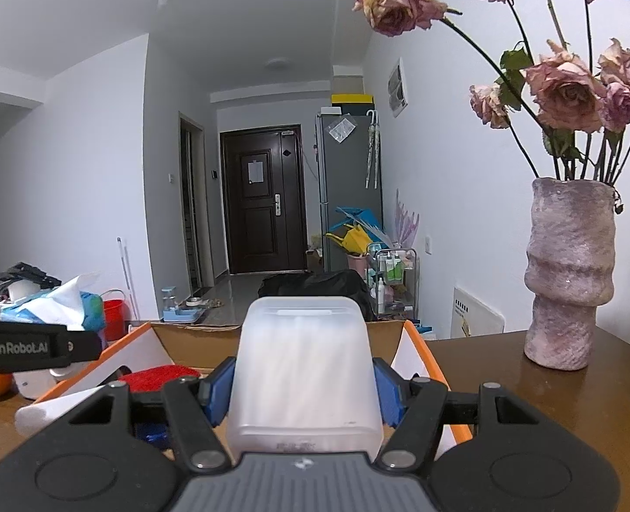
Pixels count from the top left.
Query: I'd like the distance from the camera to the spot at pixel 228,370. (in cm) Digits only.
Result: 11.1
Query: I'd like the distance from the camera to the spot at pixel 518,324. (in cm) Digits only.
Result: 85.0
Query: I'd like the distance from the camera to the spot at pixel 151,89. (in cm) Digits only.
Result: 244.3
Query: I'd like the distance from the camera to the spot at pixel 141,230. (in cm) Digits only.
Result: 247.6
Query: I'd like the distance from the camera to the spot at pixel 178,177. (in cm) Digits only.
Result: 323.5
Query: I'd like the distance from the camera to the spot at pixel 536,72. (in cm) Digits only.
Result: 18.9
